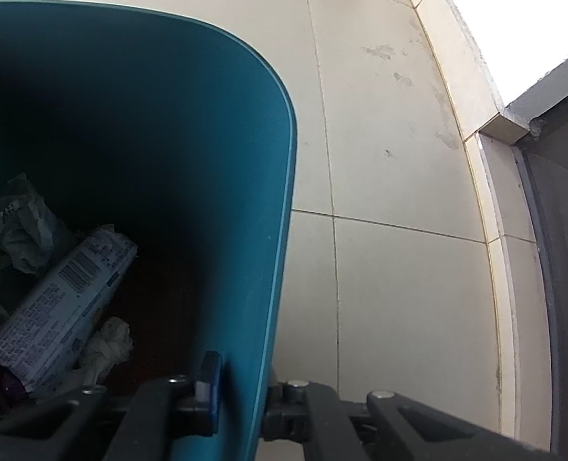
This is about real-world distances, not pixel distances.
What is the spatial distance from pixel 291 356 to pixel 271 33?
48.0 cm

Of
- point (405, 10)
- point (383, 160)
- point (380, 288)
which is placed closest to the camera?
point (380, 288)

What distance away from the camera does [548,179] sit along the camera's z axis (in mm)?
536

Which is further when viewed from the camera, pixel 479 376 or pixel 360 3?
pixel 360 3

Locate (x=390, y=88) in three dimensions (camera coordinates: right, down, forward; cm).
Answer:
(18.0, -23.8, 60.7)

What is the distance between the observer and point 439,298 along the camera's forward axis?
1.578ft

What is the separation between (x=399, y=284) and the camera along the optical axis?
46.7 centimetres

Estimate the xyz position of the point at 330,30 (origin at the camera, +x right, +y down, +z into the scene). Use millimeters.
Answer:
(88, -352, 621)

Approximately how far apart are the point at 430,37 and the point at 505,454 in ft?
2.790

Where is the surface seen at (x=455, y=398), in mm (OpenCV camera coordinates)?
(228, 208, 436)

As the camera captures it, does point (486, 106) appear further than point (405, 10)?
No

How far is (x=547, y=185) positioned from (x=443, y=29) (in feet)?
1.238

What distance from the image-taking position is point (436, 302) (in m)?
0.477

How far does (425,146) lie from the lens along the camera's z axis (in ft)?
1.904

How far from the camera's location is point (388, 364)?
423 mm

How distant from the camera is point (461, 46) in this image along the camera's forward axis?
2.080 feet

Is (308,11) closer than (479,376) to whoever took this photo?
No

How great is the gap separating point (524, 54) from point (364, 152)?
1.126 ft

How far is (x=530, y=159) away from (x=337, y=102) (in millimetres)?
356

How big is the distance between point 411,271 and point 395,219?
7.0 centimetres

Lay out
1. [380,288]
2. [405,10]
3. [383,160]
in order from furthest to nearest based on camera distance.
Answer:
[405,10] → [383,160] → [380,288]

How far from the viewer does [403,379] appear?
42.2 centimetres

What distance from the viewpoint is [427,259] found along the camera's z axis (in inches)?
19.58
